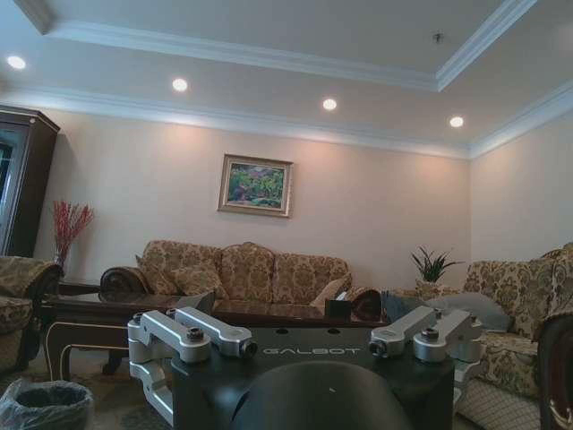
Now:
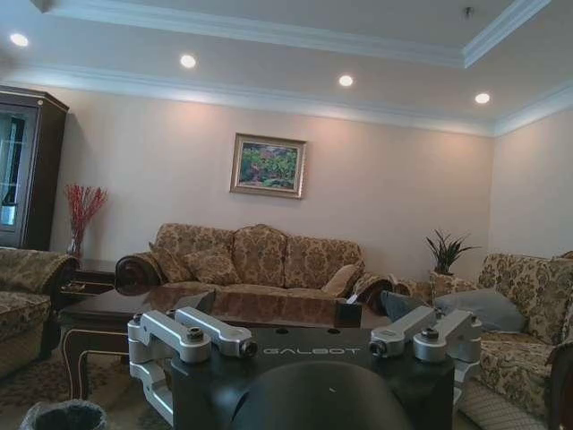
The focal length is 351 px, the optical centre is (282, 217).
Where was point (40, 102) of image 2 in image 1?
[32, 120]
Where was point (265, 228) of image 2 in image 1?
[253, 246]
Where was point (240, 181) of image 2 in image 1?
[228, 200]
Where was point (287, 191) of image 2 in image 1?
[275, 210]
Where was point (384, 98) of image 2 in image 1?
[366, 123]
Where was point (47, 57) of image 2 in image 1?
[41, 80]
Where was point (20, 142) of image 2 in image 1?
[8, 159]
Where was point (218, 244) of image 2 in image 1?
[206, 260]
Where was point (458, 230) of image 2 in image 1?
[442, 247]
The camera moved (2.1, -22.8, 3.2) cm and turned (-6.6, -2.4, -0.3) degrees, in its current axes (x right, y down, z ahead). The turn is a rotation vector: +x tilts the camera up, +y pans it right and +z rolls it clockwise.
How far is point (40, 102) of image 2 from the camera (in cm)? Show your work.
In image 1: (32, 120)
Lens distortion: small
With the camera's turn undone = (32, 120) rotated by (6.6, 2.4, 0.3) degrees = (45, 77)
Disparity in y = 77 − 102 = -25 px
Pixels from centre = 77 − 217 = -140 px
Depth = (focal length × move down − pixels from centre × move ahead) ÷ disparity = (351 × (-22.8) − (-140) × 3.2) ÷ (-25) = (-8002.8 − (-448)) ÷ (-25) = -7554.8 ÷ (-25) = 302.2 cm
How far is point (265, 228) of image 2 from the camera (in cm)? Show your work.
In image 1: (253, 246)
Lens distortion: small
With the camera's turn undone = (253, 246) rotated by (6.6, 2.4, 0.3) degrees = (268, 205)
Disparity in y = 205 − 228 = -23 px
Pixels from centre = 205 − 217 = -12 px
Depth = (focal length × move down − pixels from centre × move ahead) ÷ disparity = (351 × (-22.8) − (-12) × 3.2) ÷ (-23) = (-8002.8 − (-38.4)) ÷ (-23) = -7964.4 ÷ (-23) = 346.3 cm
